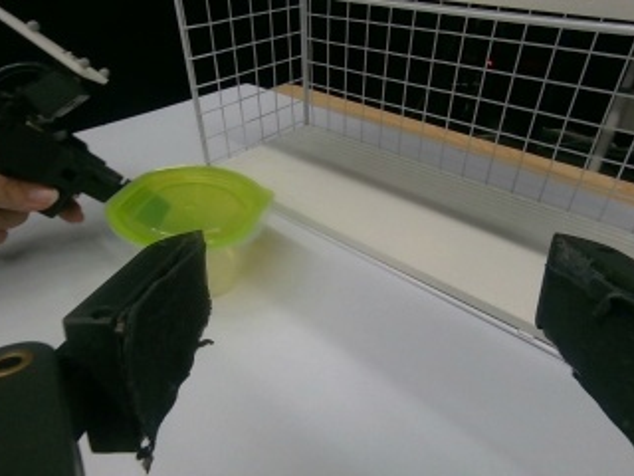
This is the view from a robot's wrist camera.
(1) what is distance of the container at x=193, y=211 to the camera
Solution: 33.7cm.
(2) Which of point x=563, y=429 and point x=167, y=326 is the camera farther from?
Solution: Point x=563, y=429.
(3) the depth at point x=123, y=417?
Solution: 6.6cm.
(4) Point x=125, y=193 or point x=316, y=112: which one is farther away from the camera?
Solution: Point x=316, y=112.
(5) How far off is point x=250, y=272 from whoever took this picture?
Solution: 34.0cm.
